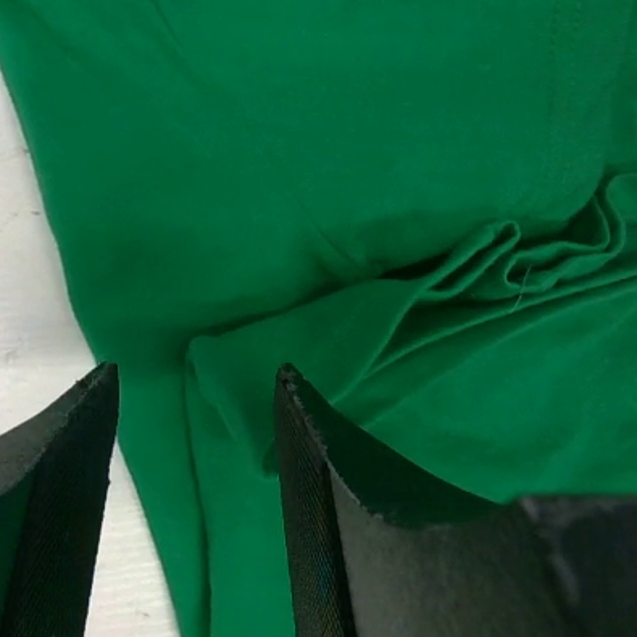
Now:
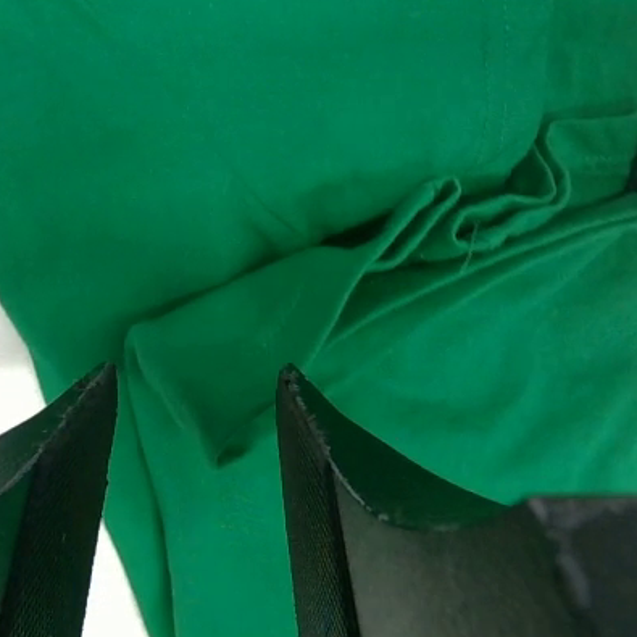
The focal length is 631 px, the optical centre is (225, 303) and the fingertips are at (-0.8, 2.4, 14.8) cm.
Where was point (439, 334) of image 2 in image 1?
[491, 375]
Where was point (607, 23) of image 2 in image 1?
out of view
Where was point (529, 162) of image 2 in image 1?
[588, 211]
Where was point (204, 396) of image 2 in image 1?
[255, 411]
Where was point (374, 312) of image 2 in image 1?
[423, 339]
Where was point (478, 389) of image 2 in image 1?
[526, 432]
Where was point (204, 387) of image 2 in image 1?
[256, 403]
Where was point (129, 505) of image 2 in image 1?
[176, 518]
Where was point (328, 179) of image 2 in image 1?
[391, 218]
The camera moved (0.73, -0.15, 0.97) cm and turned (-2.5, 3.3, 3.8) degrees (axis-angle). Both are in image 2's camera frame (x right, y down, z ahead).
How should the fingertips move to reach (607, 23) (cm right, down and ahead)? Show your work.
Same point in image 1: out of view, so can't triangulate
Depth ≈ 19.2 cm
Right of the camera ≈ 11.8 cm
Down from the camera ≈ -8.7 cm
Offset = (right, down, depth) - fingertips = (11.8, -8.7, 19.2) - (-0.8, 2.4, 14.8) = (12.6, -11.1, 4.4) cm
Would the fingertips close on that exact spot? no
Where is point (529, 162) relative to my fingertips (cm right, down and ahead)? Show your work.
Same point in image 1: (588, 211)
Lens distortion: small
Corrected for the turn = (588, 211) rotated by (2.5, -3.3, -3.8) degrees = (536, 164)
Shift in x = 536 - 529 = 7 px, too small to triangulate
Depth ≈ 19.4 cm
Right of the camera ≈ 9.5 cm
Down from the camera ≈ -4.4 cm
Offset = (right, down, depth) - fingertips = (9.5, -4.4, 19.4) - (-0.8, 2.4, 14.8) = (10.3, -6.8, 4.6) cm
Would the fingertips close on that exact spot? no
